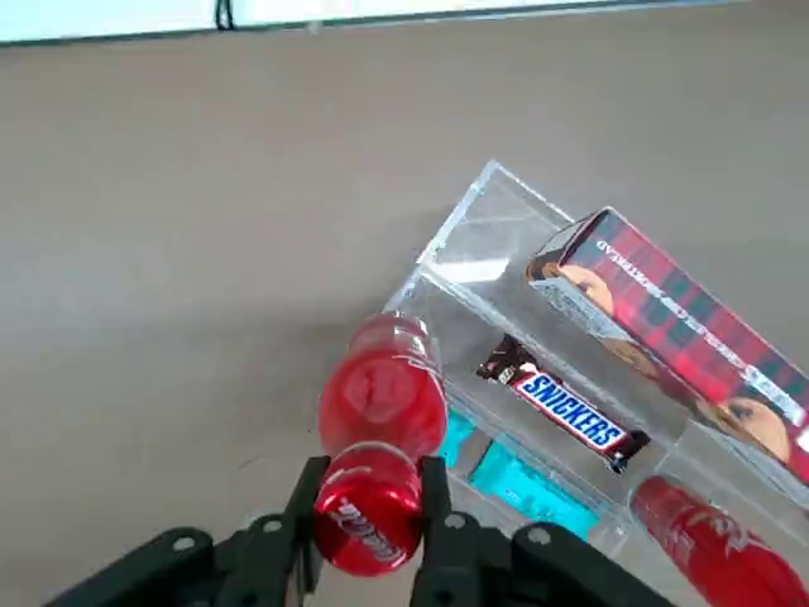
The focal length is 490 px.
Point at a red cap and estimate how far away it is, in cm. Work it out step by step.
Location: (369, 500)
Endpoints: (315, 509), (420, 509)
Apparent size = 420 - 315 = 105 px
Actual size ≈ 2.5 cm
Distance = focal length · actual size / apparent size = 490 · 2.5 / 105 = 11.7 cm
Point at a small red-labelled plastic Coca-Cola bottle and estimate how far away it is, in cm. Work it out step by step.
Location: (383, 405)
Endpoints: (321, 441), (437, 446)
Apparent size = √((437 - 321)² + (446 - 441)²) = 116 px
Actual size ≈ 4.0 cm
Distance = focal length · actual size / apparent size = 490 · 4.0 / 116 = 16.9 cm
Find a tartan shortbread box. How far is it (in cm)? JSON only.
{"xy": [675, 334], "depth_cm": 23.6}
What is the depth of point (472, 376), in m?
0.457
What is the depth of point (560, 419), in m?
0.375
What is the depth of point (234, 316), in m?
0.474
